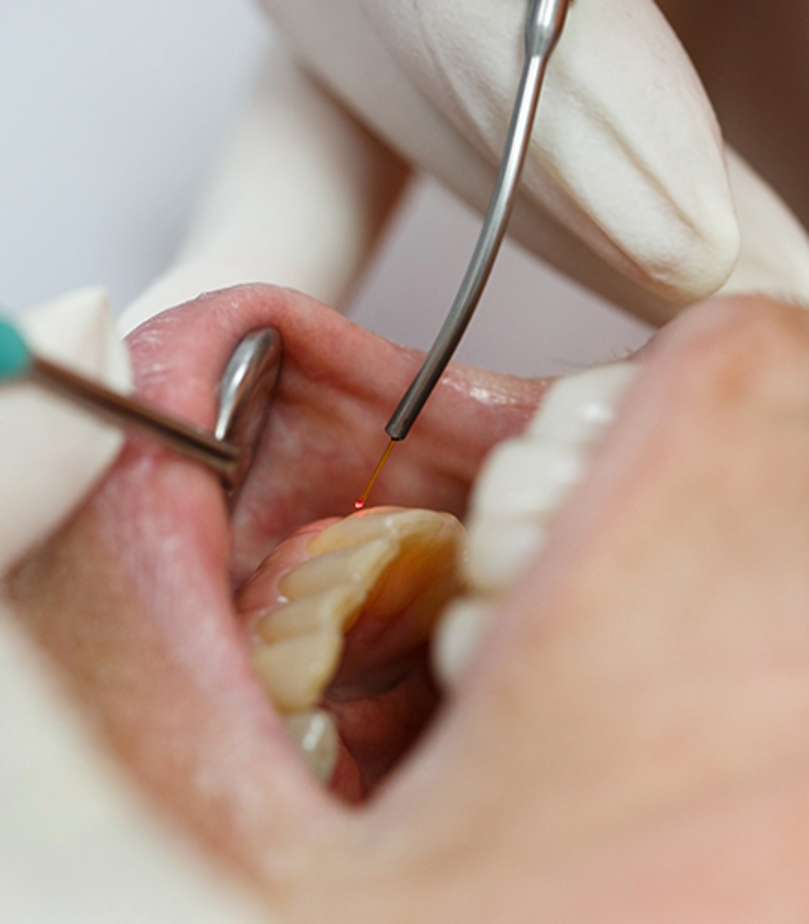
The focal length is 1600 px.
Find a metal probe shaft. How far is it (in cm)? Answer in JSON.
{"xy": [139, 417], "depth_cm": 15.5}
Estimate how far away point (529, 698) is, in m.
0.14
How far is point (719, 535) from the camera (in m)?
0.15
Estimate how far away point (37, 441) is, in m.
0.15
